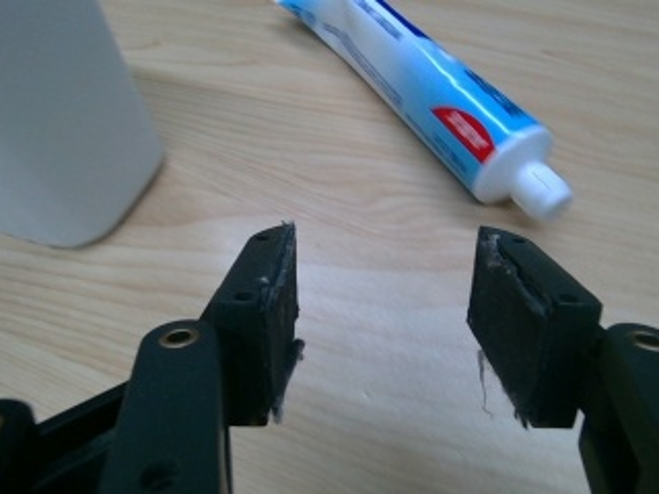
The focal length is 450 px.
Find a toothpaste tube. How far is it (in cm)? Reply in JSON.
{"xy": [429, 101], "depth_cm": 18.9}
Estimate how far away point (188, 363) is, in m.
0.064
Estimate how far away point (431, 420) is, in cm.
14.7
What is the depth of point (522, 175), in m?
0.172
